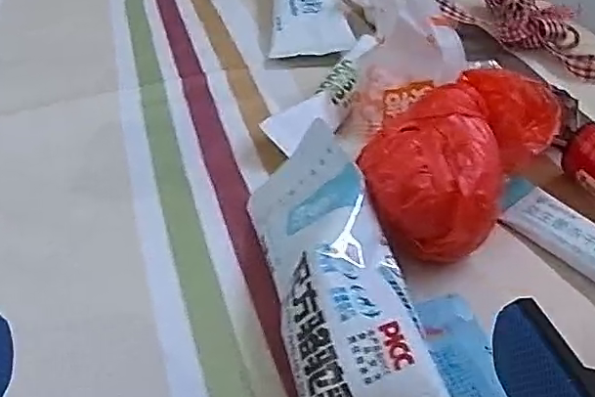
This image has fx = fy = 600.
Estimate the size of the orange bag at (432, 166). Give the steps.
True size ≈ 4.9 cm
Endpoints: (411, 107), (465, 256)
Size in pixels = √((465 - 411)² + (256 - 107)²) = 158 px
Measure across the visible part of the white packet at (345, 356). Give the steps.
True size ≈ 3.3 cm
Endpoints: (294, 378), (419, 326)
Size in pixels = √((419 - 294)² + (378 - 326)²) = 135 px
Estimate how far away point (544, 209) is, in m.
0.195
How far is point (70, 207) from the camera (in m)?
0.216
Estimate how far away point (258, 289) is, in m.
0.182
